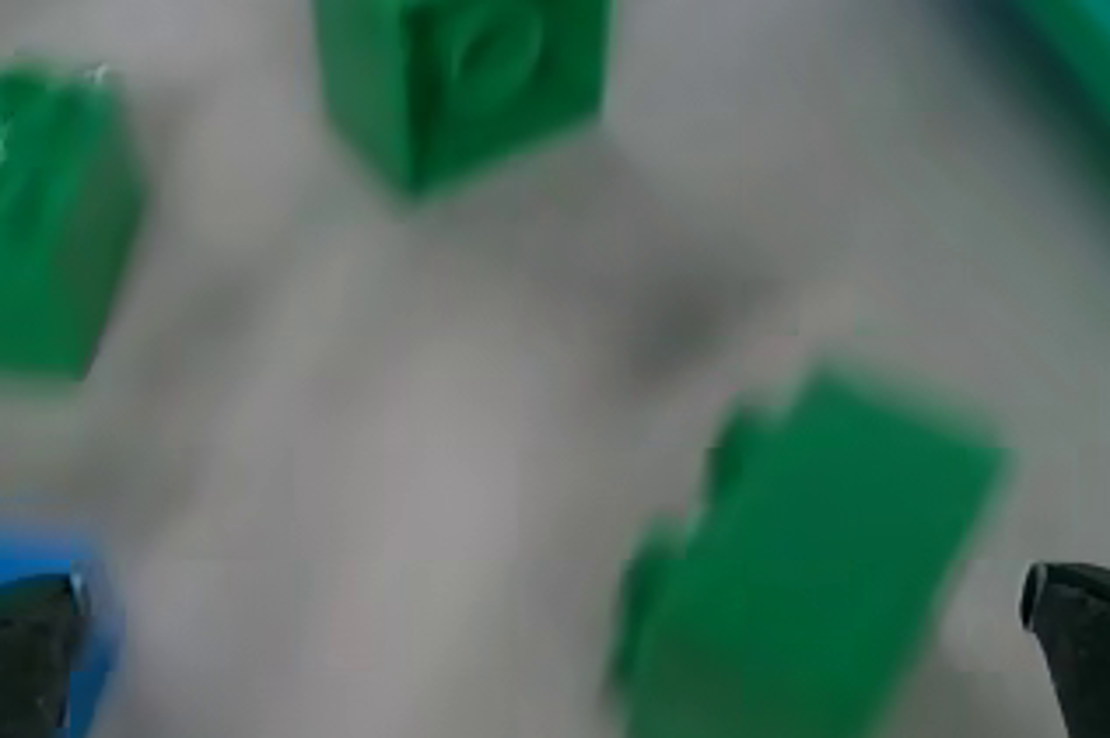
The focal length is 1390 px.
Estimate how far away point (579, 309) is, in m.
0.180
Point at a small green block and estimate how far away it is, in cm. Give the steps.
Location: (772, 634)
Opposite edges: (679, 529), (908, 663)
Apparent span = sqrt((908 - 679)^2 + (663 - 529)^2) = 265 px
Real span: about 2.3 cm
Depth = focal length * real span / apparent span = 1390 * 2.3 / 265 = 12.1 cm
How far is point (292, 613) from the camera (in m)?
0.156
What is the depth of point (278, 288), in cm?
18.2
